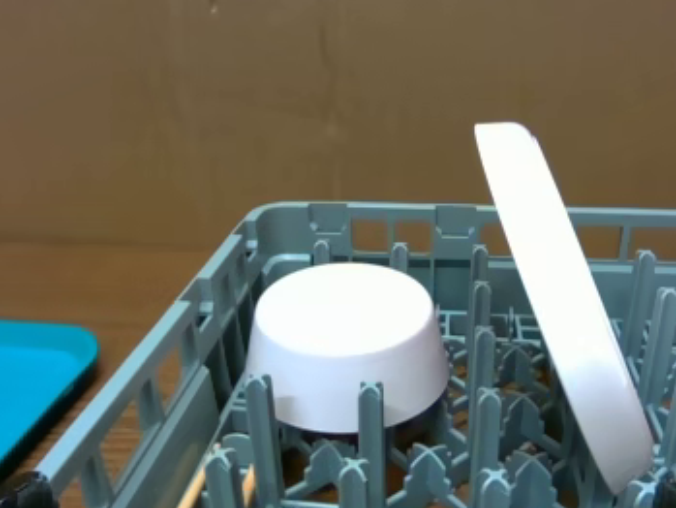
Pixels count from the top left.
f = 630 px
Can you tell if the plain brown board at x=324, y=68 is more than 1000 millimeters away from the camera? nope
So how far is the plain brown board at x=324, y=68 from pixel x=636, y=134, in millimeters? Around 284 millimeters, point to point.
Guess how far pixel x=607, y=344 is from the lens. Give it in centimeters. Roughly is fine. I'd estimate 22 centimeters.
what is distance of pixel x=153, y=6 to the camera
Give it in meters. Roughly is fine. Depth: 0.59 meters.
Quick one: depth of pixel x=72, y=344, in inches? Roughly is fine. That's 19 inches.
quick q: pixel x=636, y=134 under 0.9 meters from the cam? yep
